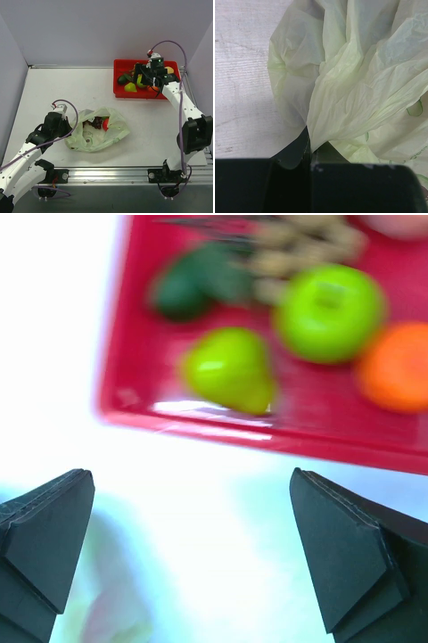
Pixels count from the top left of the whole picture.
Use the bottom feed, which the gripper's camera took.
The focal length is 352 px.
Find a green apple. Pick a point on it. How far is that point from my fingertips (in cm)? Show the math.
Where the fingertips would meet: pixel (185, 472), depth: about 14.9 cm
Green apple: pixel (329, 312), depth: about 27.8 cm
Ahead = object depth - fingertip depth = 27.8 - 14.9 = 12.9 cm
Right of the fingertips: about 11.3 cm
Down from the fingertips: about -11.1 cm
Total distance = sqrt(ahead^2 + right^2 + down^2) = sqrt(12.9^2 + 11.3^2 + (-11.1)^2) = 20.4 cm
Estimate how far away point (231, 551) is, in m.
0.354
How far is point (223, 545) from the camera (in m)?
0.356
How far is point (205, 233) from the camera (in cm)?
33.3
